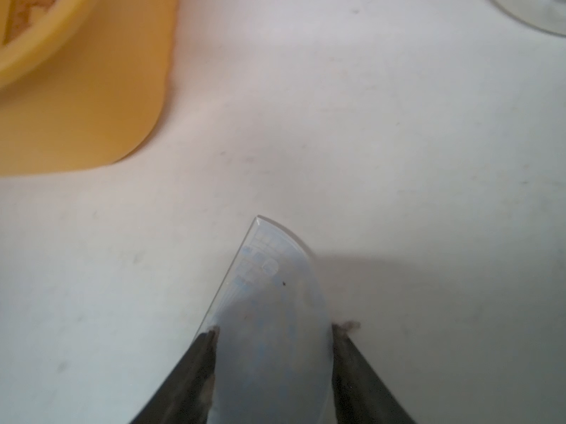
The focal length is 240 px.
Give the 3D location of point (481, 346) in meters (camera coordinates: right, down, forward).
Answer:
(0.080, 0.051, 0.103)

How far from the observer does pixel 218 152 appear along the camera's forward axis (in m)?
0.12

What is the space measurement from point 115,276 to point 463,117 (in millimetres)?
185

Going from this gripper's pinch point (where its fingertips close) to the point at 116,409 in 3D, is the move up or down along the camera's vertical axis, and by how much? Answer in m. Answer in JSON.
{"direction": "down", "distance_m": 0.024}

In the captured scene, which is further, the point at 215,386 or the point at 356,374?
the point at 215,386

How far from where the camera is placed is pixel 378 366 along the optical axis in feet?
0.33

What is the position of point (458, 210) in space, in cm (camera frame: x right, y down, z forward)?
(8.1, -0.1, 11.6)

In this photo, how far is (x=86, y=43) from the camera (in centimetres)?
7.2

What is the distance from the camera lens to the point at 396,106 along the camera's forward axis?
5.05 inches

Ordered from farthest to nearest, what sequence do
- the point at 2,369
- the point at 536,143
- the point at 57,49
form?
1. the point at 536,143
2. the point at 2,369
3. the point at 57,49

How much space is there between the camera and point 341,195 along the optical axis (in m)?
0.12

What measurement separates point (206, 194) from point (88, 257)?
6.0 cm

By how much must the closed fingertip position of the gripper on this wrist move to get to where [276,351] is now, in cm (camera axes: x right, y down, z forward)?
(0.2, 0.2, 0.1)

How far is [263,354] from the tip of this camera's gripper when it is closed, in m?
0.005

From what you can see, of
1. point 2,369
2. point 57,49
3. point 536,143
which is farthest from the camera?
point 536,143

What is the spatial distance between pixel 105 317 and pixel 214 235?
0.185ft

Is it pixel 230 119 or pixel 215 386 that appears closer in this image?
pixel 215 386

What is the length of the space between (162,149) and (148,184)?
0.060 ft

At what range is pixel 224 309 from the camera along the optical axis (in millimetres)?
101

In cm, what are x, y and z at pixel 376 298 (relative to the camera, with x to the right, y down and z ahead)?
(4.0, 3.5, 10.6)

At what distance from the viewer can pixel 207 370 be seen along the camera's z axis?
0.09 metres

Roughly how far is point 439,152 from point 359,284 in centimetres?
7.3

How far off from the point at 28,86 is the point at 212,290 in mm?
91

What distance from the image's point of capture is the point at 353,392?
0.237ft

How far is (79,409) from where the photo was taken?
91mm

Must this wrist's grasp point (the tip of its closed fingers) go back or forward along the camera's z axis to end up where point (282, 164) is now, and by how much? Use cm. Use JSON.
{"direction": "forward", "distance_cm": 2.3}

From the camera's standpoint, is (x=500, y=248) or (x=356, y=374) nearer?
(x=356, y=374)
